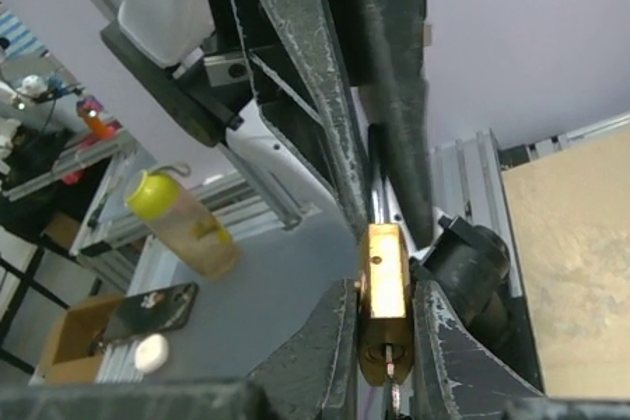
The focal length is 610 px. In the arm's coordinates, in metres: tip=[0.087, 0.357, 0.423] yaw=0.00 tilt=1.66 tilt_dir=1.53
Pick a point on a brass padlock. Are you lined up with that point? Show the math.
Brass padlock: pixel (381, 269)
Spot straight below the gripper: (389, 299)
Offset right in the image ≈ 0.007 m
Offset up in the image ≈ -0.008 m (as if seen from straight overhead; perspective puts the point's pixel above the landing spot)
Image right, in the arm's axes = (cos(yaw), sin(yaw)) = (cos(0.00), sin(0.00)) = (1.000, 0.000)
Image up, in the arm's axes = (-sin(yaw), cos(yaw)) = (0.000, 1.000)
Move = offset right * image right + offset up * image up = 0.007 * (1.000, 0.000) + (-0.008) * (0.000, 1.000) = (0.007, -0.008) m
New position = tip + move = (0.087, 0.357) + (0.007, -0.008) = (0.094, 0.349) m
Length of the move = sqrt(0.007^2 + (-0.008)^2) = 0.011 m
Lined up (within 0.02 m)? 0.011 < 0.02, so yes
